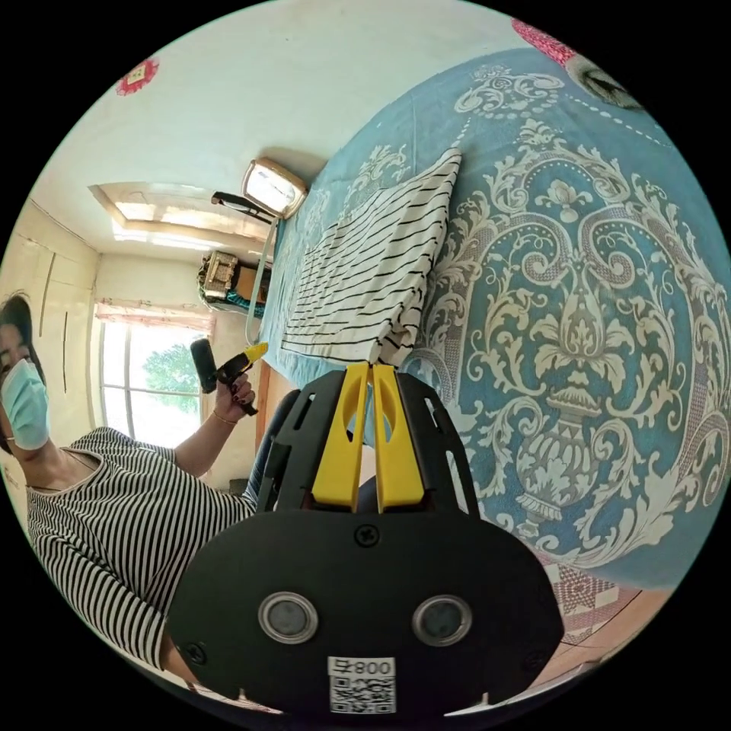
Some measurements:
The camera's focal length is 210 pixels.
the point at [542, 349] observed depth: 5.7 inches
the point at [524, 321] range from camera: 6.3 inches
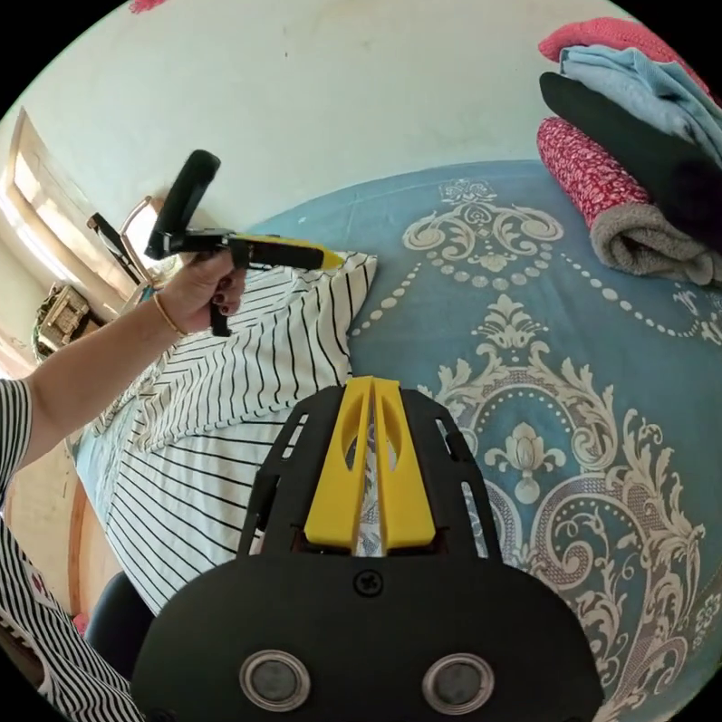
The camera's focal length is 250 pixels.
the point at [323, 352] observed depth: 11.5 inches
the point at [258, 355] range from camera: 13.3 inches
